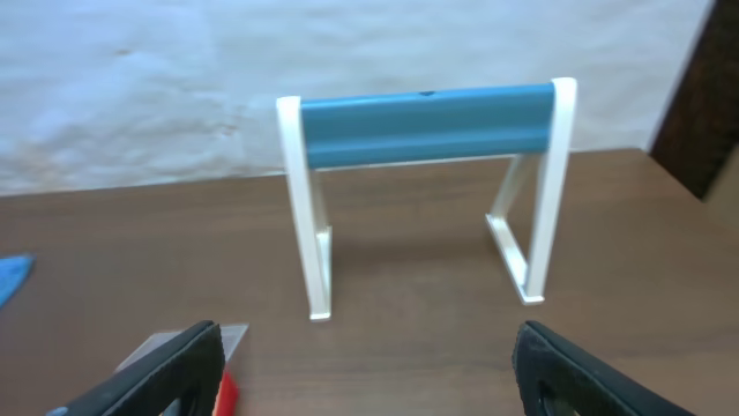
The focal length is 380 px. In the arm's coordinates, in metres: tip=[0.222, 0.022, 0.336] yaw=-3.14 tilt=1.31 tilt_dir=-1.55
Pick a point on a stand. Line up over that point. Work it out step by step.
Stand: at (427, 125)
Going straight down, the gripper lands: below the picture
Offset right in the picture ≈ 0.047 m
Offset up in the picture ≈ 0.295 m
Picture right, in the arm's axes = (cos(yaw), sin(yaw)) = (cos(-3.14), sin(-3.14)) = (-1.000, -0.002)
Picture up, in the arm's axes = (-sin(yaw), cos(yaw)) = (0.002, -1.000)
Move = offset right · picture right + offset up · picture up = 0.047 · (-1.000, -0.002) + 0.295 · (0.002, -1.000) = (-0.046, -0.295) m
Goal = tip + move = (0.222, 0.022) + (-0.046, -0.295) = (0.176, -0.273) m
Length of the move = √((-0.046)² + (-0.295)²) = 0.299 m
Lined up to begin with (within 0.02 m)? 0.299 ≥ 0.02, so no
